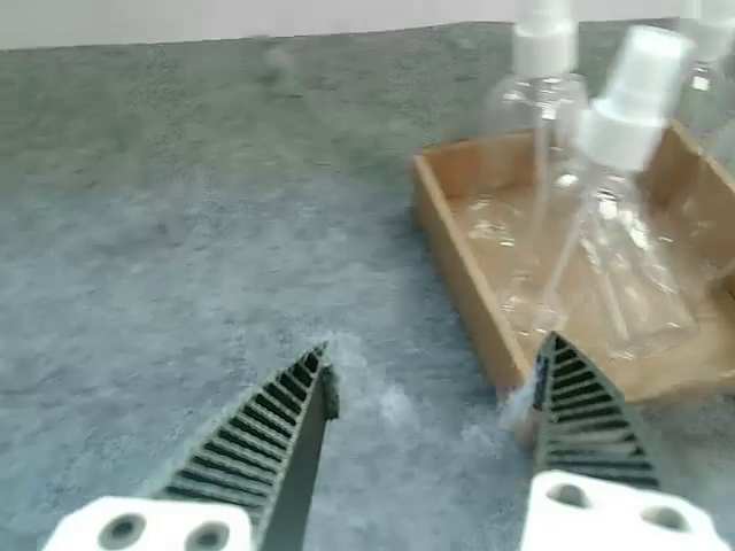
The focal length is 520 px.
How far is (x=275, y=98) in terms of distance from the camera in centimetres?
37.2

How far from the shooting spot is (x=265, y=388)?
4.37 inches

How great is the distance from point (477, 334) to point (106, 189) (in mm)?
238

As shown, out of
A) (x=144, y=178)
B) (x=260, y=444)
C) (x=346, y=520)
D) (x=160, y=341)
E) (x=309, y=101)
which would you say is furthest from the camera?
(x=309, y=101)

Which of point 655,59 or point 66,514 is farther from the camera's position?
point 66,514

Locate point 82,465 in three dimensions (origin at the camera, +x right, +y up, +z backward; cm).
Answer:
(-12.4, -8.3, -22.7)

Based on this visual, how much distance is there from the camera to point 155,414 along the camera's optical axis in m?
0.240

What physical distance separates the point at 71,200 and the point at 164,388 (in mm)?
145

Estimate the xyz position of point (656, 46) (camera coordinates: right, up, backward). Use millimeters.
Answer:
(89, 70, -159)

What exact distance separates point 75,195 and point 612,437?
1.063 feet

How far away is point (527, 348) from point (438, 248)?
69mm

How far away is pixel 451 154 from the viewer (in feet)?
0.943

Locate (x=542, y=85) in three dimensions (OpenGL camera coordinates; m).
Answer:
(0.074, 0.079, -0.218)

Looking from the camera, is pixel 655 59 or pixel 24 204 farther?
pixel 24 204

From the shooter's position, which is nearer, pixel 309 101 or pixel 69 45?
pixel 309 101

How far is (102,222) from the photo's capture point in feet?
1.000

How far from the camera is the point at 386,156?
1.109 ft

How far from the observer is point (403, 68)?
393 mm

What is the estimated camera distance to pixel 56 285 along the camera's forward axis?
0.280 metres

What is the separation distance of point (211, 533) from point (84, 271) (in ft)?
0.829

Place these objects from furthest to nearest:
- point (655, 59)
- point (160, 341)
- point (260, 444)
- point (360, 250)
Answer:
1. point (360, 250)
2. point (160, 341)
3. point (655, 59)
4. point (260, 444)

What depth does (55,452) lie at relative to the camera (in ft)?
0.755

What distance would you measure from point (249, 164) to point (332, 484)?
8.03 inches
